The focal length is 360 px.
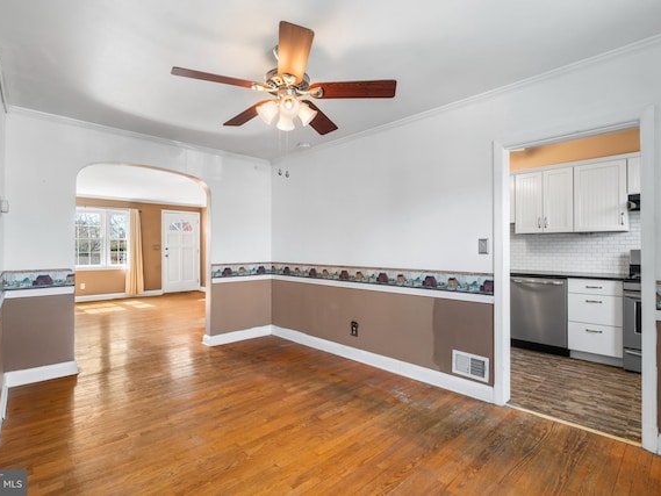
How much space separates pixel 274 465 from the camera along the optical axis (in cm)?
207

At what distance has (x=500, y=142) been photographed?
2882mm

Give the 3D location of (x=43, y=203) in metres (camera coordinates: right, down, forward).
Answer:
(-2.74, -0.42, 3.29)

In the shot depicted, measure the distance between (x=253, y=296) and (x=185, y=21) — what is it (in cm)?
351

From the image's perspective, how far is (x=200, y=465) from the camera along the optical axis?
2.05 m

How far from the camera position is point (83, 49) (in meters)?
2.19

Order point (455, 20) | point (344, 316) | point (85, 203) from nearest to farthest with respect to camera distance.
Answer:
point (455, 20), point (344, 316), point (85, 203)

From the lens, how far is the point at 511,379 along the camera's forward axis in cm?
343

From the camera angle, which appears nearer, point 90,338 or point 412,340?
point 412,340

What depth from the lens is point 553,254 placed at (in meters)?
4.61

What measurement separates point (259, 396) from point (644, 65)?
3.56 m

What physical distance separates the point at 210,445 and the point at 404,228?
245 centimetres

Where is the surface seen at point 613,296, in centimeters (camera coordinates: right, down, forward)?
(292, 50, 377)

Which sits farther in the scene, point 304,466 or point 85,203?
point 85,203

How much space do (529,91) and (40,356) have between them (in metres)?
4.80

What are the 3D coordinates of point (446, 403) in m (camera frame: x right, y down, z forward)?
(0.93, 1.26, 2.90)

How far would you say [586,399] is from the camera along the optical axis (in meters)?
3.01

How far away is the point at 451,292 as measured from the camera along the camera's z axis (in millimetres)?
3173

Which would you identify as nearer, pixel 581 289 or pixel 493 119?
pixel 493 119

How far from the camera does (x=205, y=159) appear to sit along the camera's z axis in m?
4.43

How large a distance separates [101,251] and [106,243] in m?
0.21

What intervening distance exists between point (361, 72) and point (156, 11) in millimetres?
1332

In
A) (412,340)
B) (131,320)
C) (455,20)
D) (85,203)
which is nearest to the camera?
(455,20)
